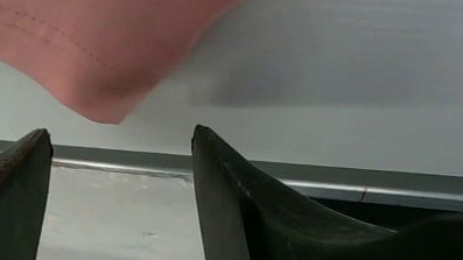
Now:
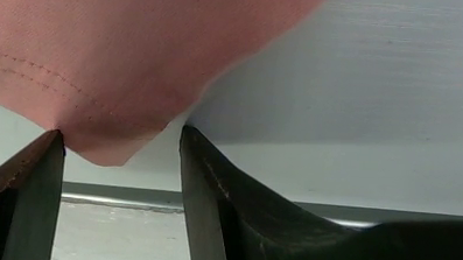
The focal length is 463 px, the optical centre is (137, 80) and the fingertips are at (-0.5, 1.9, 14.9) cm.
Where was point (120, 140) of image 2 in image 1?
[116, 95]
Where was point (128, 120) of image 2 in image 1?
[124, 74]
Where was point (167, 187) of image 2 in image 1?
[163, 149]
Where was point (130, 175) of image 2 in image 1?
[126, 137]
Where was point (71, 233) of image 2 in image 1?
[68, 201]
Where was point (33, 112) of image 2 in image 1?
[34, 69]
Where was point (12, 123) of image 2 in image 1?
[15, 81]
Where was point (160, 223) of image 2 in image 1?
[156, 188]
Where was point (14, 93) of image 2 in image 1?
[17, 49]
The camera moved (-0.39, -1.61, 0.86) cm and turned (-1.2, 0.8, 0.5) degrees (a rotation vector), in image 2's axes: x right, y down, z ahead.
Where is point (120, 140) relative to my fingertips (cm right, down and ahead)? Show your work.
Match in image 1: (116, 95)
Lens distortion: small
Corrected for the turn = (116, 95) rotated by (1.2, -0.8, -0.5) degrees = (110, 86)
Parallax in y = 86 - 140 = -54 px
Pixels from centre = 86 - 80 = 6 px
Depth = (focal length * move down - pixels from centre * move ahead) / parallax = (463 * (-1.61) - 6 * 0.86) / (-54) = (-745.43 - 5.16) / (-54) = -750.59 / (-54) = 13.9 cm
Right of the camera = (x - centre x) * depth / focal length = (120 - 137) * 13.9 / 463 = -0.5 cm
Down from the camera = (y - centre y) * depth / focal length = (140 - 80) * 13.9 / 463 = 1.8 cm
Offset = (right, down, depth) - fingertips = (-0.5, 1.8, 13.9) - (-0.5, 1.9, 14.9) = (0.0, -0.1, -1.0) cm
If I closed now, would that point be between the fingertips? yes
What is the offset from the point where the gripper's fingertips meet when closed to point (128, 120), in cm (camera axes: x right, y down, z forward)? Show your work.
Match in image 1: (124, 74)
Lens distortion: small
Corrected for the turn = (124, 74) rotated by (1.2, -0.8, -0.5) degrees = (117, 64)
Parallax in y = 64 - 120 = -56 px
Pixels from centre = 64 - 80 = -16 px
Depth = (focal length * move down - pixels from centre * move ahead) / parallax = (463 * (-1.61) - (-16) * 0.86) / (-56) = (-745.43 - (-13.76)) / (-56) = -731.67 / (-56) = 13.1 cm
Right of the camera = (x - centre x) * depth / focal length = (128 - 137) * 13.1 / 463 = -0.3 cm
Down from the camera = (y - centre y) * depth / focal length = (120 - 80) * 13.1 / 463 = 1.1 cm
Offset = (right, down, depth) - fingertips = (-0.3, 1.1, 13.1) - (-0.5, 1.9, 14.9) = (0.2, -0.8, -1.8) cm
If I closed now, would that point be between the fingertips? no
